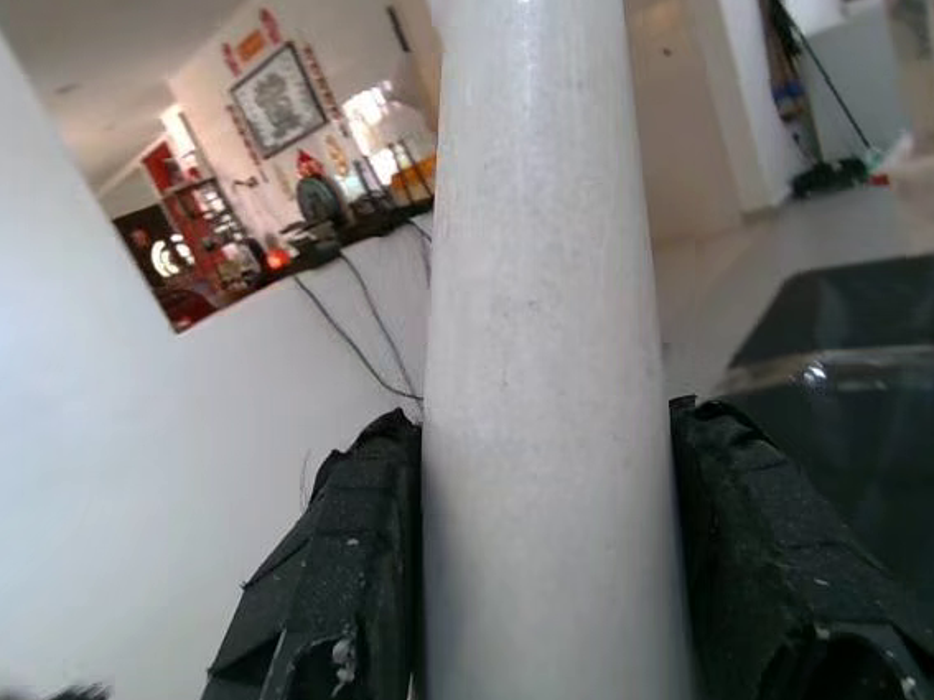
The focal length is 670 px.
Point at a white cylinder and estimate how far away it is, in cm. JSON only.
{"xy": [559, 649], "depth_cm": 7.3}
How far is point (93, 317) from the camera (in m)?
0.929
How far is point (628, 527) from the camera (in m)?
0.075
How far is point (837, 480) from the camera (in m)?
0.401
